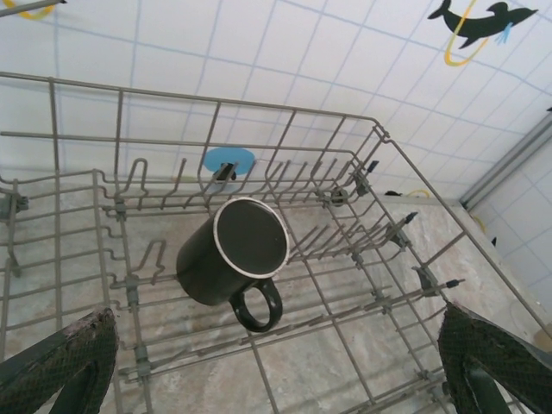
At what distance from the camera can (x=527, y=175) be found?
29.15 inches

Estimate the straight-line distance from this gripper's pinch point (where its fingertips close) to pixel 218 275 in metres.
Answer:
0.211

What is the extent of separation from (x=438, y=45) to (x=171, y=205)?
449 mm

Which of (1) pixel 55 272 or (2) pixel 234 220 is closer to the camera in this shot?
(2) pixel 234 220

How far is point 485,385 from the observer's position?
0.081 meters

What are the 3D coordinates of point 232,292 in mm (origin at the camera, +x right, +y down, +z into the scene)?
(-41, 81, 324)

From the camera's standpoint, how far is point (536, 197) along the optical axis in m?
0.725

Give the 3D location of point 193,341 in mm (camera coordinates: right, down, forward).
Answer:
(-88, 144, 365)

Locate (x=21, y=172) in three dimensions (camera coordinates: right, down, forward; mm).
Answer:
(-337, -48, 445)

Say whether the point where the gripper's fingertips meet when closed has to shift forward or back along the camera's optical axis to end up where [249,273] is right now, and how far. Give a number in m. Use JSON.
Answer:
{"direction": "forward", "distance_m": 0.192}

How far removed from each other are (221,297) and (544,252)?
2.391ft

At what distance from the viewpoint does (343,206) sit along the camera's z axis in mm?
626

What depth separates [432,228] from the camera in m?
0.687

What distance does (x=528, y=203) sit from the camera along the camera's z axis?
0.738m

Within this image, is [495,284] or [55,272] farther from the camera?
[495,284]

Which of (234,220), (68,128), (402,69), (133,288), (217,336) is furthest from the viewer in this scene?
(402,69)

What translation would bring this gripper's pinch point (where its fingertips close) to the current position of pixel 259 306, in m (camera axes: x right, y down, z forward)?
(-0.021, 0.089, 0.326)

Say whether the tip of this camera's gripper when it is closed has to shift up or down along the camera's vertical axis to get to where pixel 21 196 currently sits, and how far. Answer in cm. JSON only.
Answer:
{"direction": "up", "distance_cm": 4.7}

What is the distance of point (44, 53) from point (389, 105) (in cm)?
47.8

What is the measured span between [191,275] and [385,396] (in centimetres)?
27.8

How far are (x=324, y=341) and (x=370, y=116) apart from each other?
1.188ft

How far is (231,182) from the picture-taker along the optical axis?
55.5 cm

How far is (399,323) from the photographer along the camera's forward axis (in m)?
0.487

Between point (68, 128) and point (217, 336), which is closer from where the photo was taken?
point (217, 336)

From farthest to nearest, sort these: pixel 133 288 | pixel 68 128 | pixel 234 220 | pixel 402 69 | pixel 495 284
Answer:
pixel 495 284 > pixel 402 69 > pixel 68 128 > pixel 133 288 > pixel 234 220

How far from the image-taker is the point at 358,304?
481 millimetres

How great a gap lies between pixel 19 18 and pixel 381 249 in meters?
0.566
